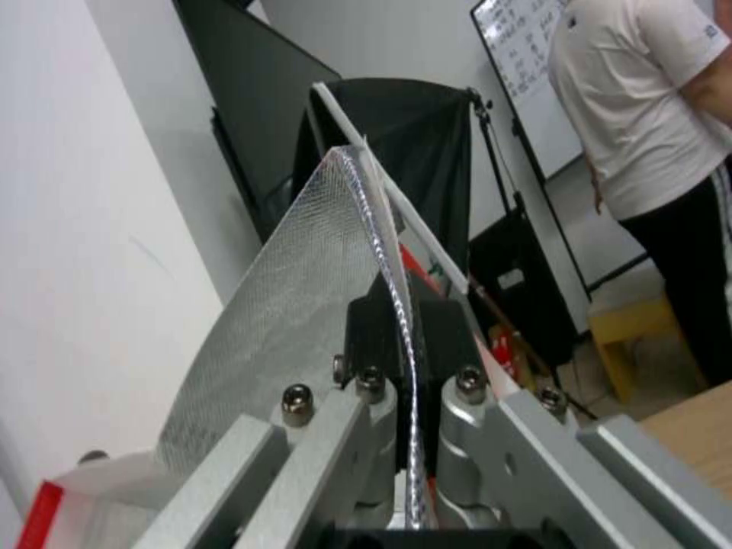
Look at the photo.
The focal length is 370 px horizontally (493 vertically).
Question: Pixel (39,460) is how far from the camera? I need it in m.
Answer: 1.05 m

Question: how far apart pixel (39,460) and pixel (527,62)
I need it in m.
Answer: 2.47 m

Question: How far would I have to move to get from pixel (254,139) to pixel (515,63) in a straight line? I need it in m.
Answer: 1.85 m

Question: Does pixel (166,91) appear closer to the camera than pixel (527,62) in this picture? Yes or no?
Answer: yes

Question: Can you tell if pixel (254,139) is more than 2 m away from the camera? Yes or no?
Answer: no

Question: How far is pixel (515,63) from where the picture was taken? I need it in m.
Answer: 2.10 m

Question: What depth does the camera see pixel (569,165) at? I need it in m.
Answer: 2.12 m

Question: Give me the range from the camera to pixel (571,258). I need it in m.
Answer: 2.23 m

